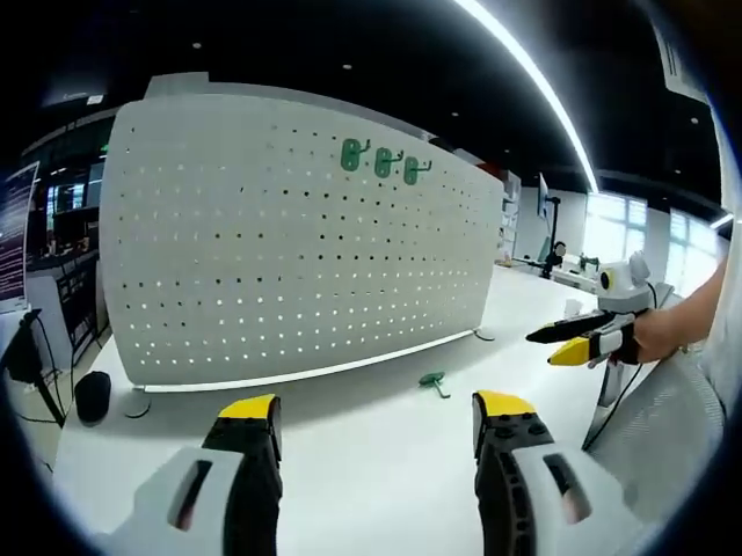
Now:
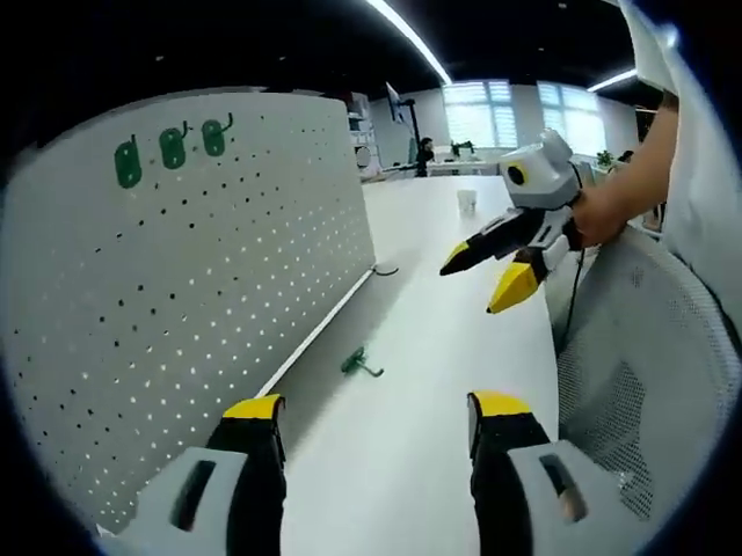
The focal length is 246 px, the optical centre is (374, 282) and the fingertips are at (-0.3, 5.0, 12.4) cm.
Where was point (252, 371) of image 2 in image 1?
[339, 347]
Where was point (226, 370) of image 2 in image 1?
[322, 333]
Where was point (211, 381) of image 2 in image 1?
[305, 333]
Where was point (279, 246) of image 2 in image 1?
[412, 271]
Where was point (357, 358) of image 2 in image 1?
[436, 379]
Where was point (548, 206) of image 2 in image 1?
[619, 311]
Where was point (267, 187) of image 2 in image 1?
[432, 224]
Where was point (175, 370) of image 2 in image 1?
[287, 306]
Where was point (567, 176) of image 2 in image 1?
[641, 291]
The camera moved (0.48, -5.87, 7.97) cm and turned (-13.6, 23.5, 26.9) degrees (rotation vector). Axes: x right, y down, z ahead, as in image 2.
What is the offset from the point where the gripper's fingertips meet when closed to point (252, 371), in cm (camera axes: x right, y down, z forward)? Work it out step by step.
Same point in image 1: (339, 347)
Lens distortion: too large to triangulate
Estimated depth ~ 26.8 cm
Right of the camera ~ -15.4 cm
Down from the camera ~ 11.2 cm
From the fingertips = (right, down, depth) - fingertips = (-15.4, 11.2, 26.8) - (-0.3, 5.0, 12.4) = (-15.1, 6.2, 14.4) cm
Would closing now pinch that exact spot? no
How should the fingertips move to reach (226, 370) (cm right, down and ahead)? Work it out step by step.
Same point in image 1: (322, 333)
Lens distortion: too large to triangulate
Estimated depth ~ 23.4 cm
Right of the camera ~ -17.1 cm
Down from the camera ~ 10.1 cm
From the fingertips = (right, down, depth) - fingertips = (-17.1, 10.1, 23.4) - (-0.3, 5.0, 12.4) = (-16.8, 5.1, 11.0) cm
Would closing now pinch that exact spot? no
